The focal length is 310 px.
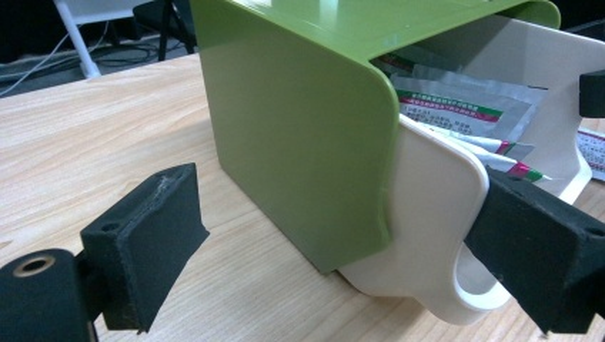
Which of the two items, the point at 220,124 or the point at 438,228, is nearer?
the point at 438,228

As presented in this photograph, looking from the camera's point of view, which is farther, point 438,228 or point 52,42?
point 52,42

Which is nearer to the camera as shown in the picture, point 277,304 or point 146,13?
point 277,304

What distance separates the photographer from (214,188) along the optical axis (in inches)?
8.91

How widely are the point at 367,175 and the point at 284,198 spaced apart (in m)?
0.07

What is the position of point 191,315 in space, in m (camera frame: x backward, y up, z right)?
(-0.162, -0.076, -0.058)

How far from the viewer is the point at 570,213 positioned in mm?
62

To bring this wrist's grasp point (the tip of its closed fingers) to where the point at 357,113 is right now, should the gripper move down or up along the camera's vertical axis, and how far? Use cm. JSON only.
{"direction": "up", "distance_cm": 2.7}

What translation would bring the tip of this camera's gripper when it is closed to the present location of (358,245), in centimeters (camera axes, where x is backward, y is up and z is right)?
(-2.3, -2.5, 1.5)

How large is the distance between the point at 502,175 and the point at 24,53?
2.20 m

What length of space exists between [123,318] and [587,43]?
0.708 ft

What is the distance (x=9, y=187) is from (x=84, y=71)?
1660 mm

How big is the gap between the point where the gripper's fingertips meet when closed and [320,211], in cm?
3.9

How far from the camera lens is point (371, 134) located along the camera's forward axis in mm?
102

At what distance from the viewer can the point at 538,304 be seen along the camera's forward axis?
64 millimetres

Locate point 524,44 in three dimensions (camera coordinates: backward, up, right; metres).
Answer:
(-0.168, 0.069, 0.121)

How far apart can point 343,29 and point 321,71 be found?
0.02 metres

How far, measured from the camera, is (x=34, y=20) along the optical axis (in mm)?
1531

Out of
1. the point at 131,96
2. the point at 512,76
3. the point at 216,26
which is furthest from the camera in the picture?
the point at 131,96

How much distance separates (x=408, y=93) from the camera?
0.17 meters

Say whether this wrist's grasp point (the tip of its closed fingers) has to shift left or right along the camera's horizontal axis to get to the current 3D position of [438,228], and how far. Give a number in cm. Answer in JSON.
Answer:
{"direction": "right", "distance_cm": 3.1}

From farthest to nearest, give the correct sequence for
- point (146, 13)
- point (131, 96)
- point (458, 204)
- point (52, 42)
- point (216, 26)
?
point (52, 42)
point (146, 13)
point (131, 96)
point (216, 26)
point (458, 204)

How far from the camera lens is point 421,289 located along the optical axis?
0.357 ft

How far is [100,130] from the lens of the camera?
27.0 centimetres

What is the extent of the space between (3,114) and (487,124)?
1.276ft

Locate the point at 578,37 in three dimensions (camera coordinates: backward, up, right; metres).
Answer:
(-0.151, 0.066, 0.135)

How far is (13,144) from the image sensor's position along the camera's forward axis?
0.25 meters
